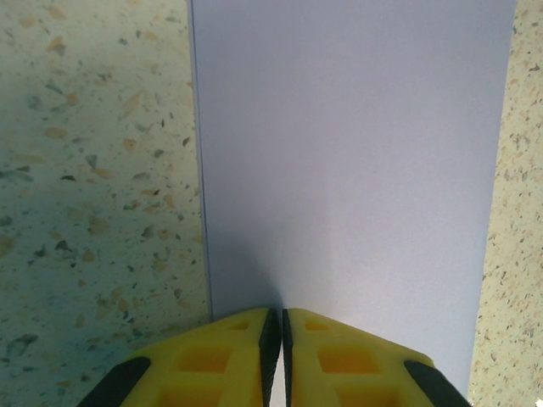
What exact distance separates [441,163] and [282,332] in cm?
7.3

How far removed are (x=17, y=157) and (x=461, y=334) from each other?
6.10 inches

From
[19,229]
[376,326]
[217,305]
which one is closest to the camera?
[19,229]

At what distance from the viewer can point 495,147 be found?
0.11 metres

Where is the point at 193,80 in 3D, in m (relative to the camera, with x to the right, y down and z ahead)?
(-0.017, -0.026, 0.070)

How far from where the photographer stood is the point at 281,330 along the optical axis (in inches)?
3.73

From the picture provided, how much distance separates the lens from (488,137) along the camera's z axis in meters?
0.11

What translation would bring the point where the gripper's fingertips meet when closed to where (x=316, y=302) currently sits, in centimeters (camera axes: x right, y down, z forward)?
(1.2, -0.5, 0.5)

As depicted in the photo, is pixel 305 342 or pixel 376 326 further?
pixel 376 326

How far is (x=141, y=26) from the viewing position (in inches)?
2.52

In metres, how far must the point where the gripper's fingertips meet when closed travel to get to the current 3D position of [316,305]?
0.01

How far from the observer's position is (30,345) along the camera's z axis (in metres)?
0.07

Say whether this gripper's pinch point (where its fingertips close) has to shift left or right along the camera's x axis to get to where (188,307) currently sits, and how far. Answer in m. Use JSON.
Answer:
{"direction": "left", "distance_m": 0.022}

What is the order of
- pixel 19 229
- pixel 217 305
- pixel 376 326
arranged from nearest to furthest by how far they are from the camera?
1. pixel 19 229
2. pixel 217 305
3. pixel 376 326

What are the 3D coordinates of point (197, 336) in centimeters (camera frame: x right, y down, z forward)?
(-1.6, 2.9, 7.2)

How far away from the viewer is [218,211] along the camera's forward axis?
79 mm

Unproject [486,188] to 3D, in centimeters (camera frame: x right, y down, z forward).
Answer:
(7.7, -0.5, 11.7)

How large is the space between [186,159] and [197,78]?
0.02 m

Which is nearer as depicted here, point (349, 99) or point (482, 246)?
point (349, 99)

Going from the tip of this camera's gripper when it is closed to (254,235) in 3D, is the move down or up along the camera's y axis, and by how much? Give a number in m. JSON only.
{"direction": "up", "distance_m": 0.026}

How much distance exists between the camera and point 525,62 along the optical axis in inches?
4.36

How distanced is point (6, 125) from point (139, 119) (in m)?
0.02

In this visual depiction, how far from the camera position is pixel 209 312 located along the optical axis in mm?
84

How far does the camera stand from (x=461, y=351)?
134 millimetres

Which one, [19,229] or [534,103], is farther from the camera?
[534,103]

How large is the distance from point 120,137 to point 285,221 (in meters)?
0.04

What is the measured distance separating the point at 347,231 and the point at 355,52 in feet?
0.16
